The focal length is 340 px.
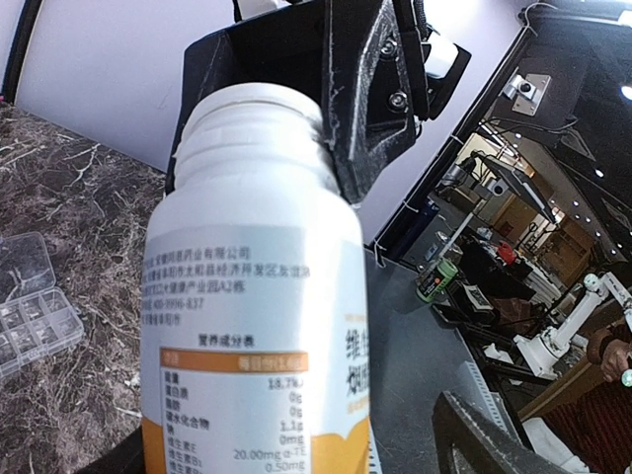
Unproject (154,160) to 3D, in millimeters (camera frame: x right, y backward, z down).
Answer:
(-341, -690, -173)

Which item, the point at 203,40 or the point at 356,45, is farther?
the point at 203,40

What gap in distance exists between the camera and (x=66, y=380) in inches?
9.46

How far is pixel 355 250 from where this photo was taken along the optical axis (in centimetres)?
6.8

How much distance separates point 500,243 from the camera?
3.71 metres

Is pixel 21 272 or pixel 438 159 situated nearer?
pixel 21 272

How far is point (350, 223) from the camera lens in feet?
0.22

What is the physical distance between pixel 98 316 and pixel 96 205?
21.0 centimetres

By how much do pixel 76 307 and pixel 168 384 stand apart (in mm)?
347

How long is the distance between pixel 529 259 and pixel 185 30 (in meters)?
4.15

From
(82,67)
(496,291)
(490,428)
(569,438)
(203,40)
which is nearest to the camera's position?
(490,428)

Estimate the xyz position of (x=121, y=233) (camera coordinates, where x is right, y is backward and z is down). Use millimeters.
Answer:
(-266, -437, -7)

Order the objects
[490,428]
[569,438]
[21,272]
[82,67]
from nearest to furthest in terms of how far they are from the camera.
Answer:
[490,428] < [21,272] < [82,67] < [569,438]

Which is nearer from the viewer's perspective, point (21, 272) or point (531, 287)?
point (21, 272)

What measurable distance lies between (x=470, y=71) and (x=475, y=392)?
698 mm

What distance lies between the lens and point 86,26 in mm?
512

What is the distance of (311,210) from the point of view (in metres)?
0.06

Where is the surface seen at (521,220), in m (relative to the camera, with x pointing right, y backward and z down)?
(2.520, -3.442, -0.208)

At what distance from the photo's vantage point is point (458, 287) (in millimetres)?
3050

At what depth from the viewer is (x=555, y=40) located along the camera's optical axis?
1.749 ft

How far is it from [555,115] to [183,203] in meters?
0.78

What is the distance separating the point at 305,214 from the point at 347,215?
1.2 cm

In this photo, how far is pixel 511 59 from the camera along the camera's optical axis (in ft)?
2.06
